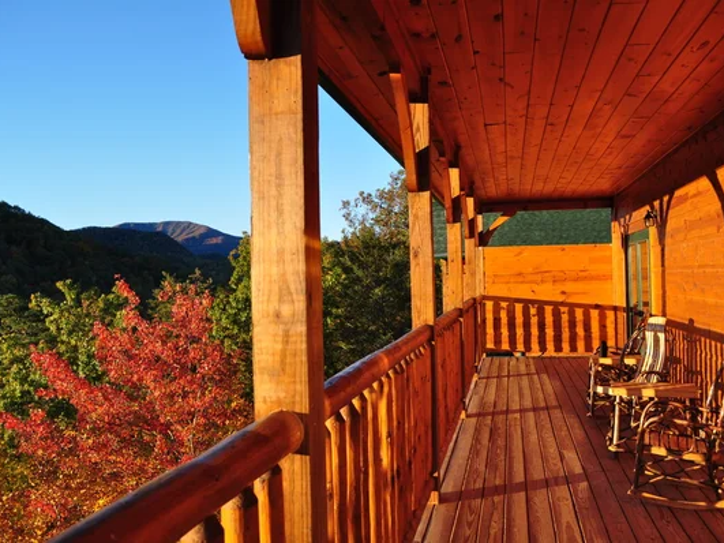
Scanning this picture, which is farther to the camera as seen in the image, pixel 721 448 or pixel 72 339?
pixel 72 339

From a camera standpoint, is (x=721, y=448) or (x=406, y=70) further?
(x=721, y=448)

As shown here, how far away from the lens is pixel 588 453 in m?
4.80

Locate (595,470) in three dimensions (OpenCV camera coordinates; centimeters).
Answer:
(158, 134, 439)

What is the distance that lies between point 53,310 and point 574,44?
27386 millimetres

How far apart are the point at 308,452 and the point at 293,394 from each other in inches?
5.6

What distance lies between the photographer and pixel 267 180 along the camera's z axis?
61.4 inches

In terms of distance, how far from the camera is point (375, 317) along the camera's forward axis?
26666mm

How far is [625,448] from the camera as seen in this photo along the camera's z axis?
483 cm

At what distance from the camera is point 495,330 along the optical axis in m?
11.1

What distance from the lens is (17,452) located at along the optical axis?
20626 mm

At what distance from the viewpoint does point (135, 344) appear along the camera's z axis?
18807mm

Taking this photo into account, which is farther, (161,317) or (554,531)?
(161,317)

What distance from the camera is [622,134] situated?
5.54 meters

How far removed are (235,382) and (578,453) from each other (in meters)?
17.2

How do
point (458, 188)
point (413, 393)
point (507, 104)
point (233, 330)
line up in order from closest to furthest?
point (413, 393), point (507, 104), point (458, 188), point (233, 330)

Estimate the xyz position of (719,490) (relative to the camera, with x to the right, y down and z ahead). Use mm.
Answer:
(2139, 1310, 3879)

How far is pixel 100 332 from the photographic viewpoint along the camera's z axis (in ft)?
59.5

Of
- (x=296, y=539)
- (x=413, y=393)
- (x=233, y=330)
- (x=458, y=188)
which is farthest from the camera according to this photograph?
(x=233, y=330)

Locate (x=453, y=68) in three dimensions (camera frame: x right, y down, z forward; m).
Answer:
(0.52, -1.15, 3.69)

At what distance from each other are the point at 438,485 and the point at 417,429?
0.53m

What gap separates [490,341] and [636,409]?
6087mm

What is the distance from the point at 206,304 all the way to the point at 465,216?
45.7 ft
